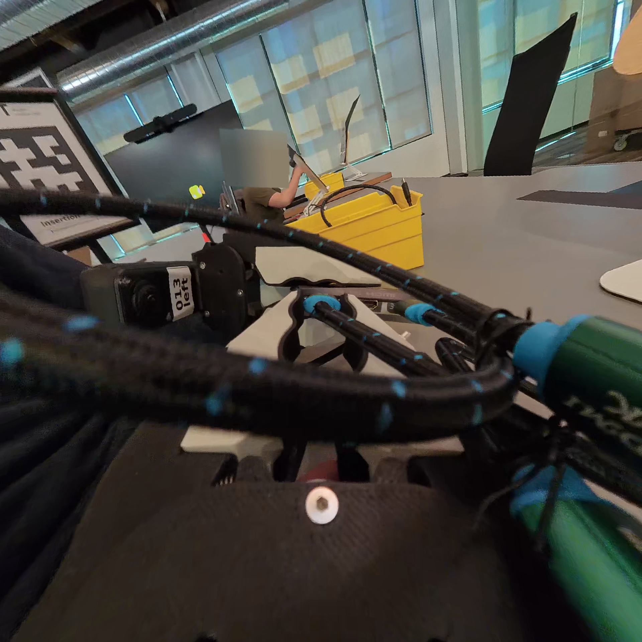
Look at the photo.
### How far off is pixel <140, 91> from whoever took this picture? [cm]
376.7 centimetres.

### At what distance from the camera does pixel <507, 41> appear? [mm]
Approximately 3783 millimetres.

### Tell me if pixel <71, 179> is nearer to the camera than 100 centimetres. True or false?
True.

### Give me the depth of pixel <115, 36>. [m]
About 3.290 metres from the camera.

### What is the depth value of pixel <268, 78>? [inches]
The depth is 154.7 inches.

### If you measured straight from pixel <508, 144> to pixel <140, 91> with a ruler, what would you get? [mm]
4933 millimetres or so.

